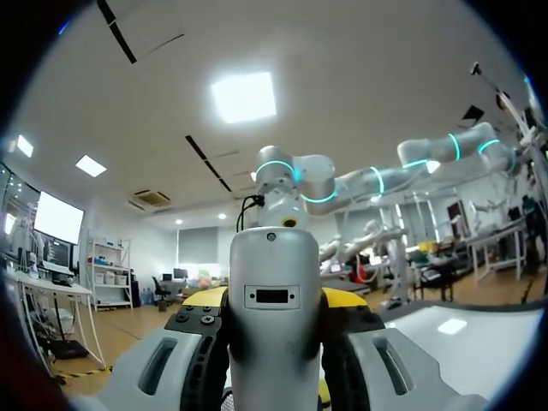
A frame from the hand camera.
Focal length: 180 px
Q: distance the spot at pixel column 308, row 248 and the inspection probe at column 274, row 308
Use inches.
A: 1.3 in
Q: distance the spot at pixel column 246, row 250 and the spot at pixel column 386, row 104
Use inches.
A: 101.0 in
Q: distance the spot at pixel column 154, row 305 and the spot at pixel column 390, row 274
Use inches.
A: 246.8 in
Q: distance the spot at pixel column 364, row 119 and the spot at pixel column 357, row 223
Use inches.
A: 122.6 in
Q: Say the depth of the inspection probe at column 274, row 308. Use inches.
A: 2.9 in
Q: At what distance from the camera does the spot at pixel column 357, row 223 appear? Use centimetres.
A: 454.1 cm
